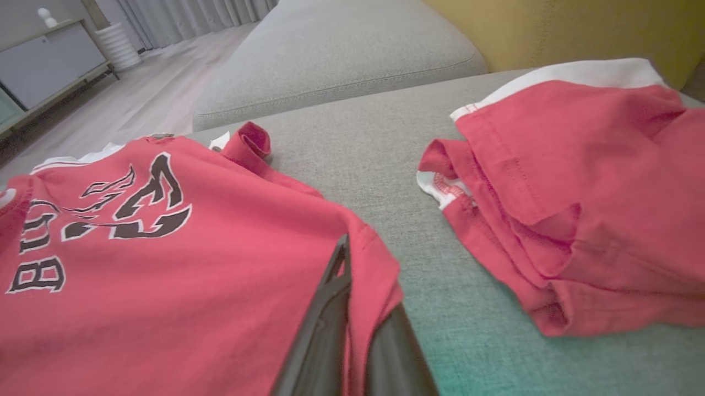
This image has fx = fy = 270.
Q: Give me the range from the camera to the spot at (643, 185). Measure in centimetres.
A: About 12.1 cm.
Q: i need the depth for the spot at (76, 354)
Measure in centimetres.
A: About 12.6 cm.
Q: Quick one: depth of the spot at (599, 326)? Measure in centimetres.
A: About 10.6 cm.
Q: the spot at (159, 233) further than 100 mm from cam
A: Yep.
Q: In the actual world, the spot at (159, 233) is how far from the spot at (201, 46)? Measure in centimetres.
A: About 311.8 cm.
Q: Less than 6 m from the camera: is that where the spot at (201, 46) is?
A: Yep.
